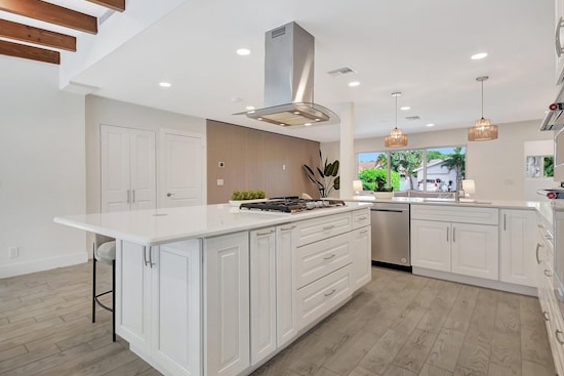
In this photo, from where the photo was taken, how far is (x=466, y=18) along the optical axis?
7.43 feet

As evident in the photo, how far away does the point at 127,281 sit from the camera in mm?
1838

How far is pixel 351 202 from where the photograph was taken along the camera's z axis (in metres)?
3.47

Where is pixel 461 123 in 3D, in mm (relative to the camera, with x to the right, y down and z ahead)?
(3828, -1382, 6576)

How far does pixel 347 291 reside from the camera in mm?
2652

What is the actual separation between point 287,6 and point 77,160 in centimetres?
342

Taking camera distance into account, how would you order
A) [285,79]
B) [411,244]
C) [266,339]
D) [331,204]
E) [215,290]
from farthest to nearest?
[411,244] > [331,204] > [285,79] > [266,339] > [215,290]

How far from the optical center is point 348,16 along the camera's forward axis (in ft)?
7.23

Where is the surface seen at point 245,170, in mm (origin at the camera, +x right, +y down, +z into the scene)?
(-824, -386, 6541)

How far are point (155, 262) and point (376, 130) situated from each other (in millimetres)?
6708

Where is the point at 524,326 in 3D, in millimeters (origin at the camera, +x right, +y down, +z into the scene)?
(1892, 1086, 2438)

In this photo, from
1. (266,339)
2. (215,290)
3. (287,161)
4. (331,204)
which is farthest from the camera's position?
(287,161)

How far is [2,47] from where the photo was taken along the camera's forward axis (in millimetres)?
3120

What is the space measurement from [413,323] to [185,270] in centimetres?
194

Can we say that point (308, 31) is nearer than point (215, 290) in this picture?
No

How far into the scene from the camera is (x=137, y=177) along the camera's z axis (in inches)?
179

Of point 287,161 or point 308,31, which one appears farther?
point 287,161

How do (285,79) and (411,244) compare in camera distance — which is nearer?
(285,79)

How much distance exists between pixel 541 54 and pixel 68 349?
15.4 feet

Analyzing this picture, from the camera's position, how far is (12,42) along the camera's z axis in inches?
125

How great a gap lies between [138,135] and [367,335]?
4.20 metres

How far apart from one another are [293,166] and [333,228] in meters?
5.80

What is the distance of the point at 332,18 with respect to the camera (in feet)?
7.31
